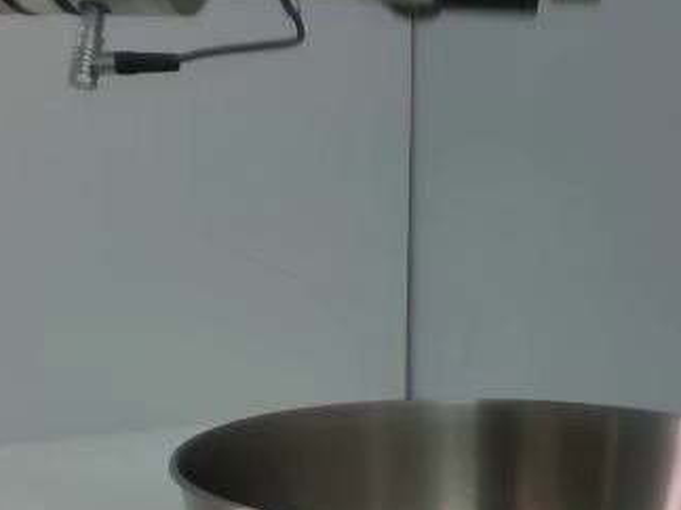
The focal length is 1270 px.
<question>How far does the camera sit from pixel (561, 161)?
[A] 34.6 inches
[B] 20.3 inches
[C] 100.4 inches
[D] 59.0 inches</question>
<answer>[A]</answer>
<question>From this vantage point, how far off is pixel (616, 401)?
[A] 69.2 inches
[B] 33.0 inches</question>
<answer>[B]</answer>
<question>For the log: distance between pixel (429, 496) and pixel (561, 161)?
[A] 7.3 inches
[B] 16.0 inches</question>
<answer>[B]</answer>
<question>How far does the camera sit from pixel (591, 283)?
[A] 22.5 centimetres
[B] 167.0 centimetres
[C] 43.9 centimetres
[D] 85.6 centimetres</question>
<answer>[D]</answer>
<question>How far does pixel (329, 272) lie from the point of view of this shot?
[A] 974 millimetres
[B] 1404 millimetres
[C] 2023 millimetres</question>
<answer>[A]</answer>
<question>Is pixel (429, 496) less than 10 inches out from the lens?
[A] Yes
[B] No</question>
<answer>[B]</answer>
